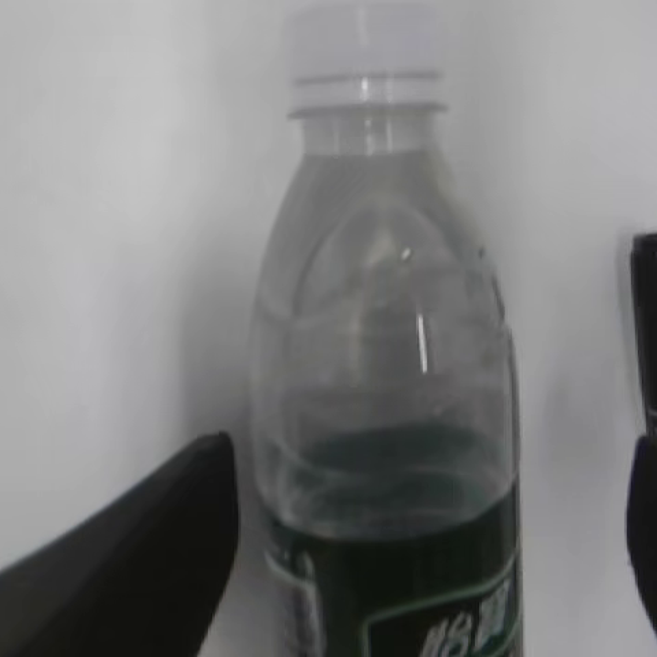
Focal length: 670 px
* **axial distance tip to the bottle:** 1.0 centimeters.
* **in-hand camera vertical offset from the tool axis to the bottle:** 0.8 centimeters up.
